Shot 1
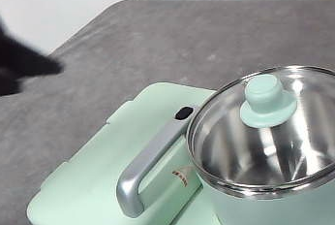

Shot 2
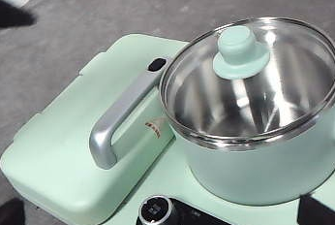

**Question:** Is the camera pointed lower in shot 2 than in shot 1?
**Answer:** yes

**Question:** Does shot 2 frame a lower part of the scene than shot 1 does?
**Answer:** yes

